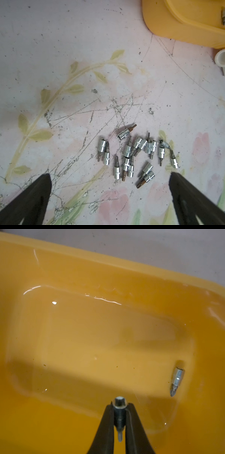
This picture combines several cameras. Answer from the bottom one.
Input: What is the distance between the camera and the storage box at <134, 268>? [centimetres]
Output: 8.4 cm
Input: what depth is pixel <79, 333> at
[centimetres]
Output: 15.6 cm
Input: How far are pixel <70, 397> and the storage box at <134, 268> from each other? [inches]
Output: 6.1 in
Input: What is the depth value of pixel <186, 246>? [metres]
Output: 0.138 m
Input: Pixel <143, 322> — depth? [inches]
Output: 5.7 in
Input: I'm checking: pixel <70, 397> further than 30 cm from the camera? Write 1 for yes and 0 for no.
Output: 0
